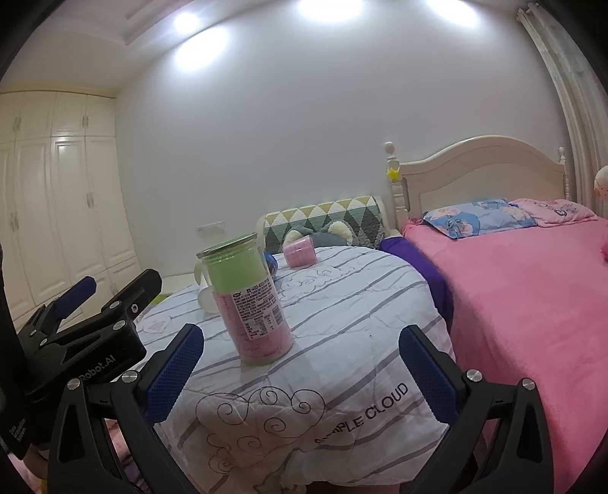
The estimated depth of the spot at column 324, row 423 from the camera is 17.4 centimeters.
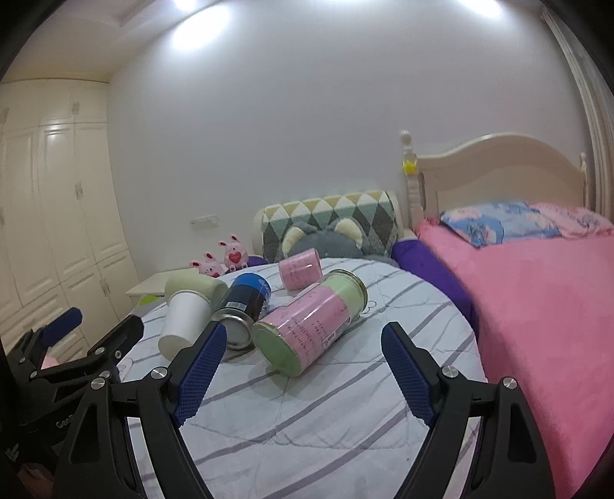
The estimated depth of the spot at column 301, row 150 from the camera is 118.6 centimeters.
